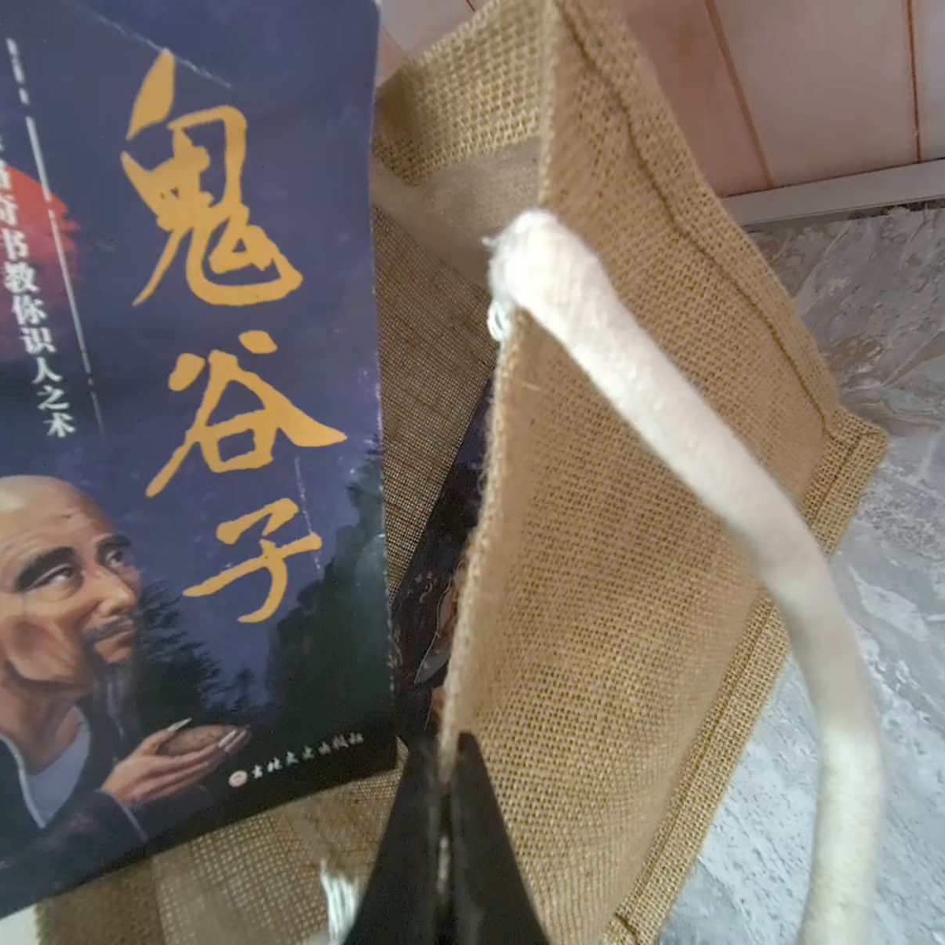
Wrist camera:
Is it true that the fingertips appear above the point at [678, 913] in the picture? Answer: yes
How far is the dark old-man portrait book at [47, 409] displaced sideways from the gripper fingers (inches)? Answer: 3.0 in left
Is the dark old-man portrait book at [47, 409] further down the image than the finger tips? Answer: no
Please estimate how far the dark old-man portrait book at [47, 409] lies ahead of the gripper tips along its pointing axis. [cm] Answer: 2.9 cm
